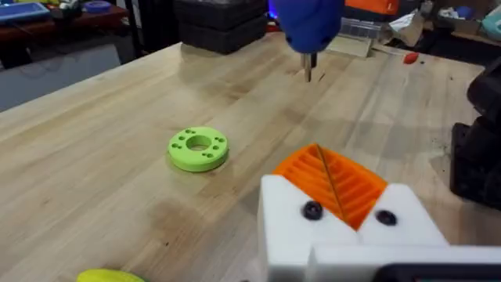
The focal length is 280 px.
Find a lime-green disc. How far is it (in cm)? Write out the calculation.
Location: (197, 149)
Edges: (167, 149), (228, 149)
Size in the image = 228 - 167 = 61 px
Real size ≈ 8.8 cm
Distance from the camera = focal length · real size / size in the image = 280 · 8.8 / 61 = 40.4 cm
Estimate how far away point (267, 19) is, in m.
0.90
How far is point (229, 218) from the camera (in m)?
0.35
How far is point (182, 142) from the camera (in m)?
0.43
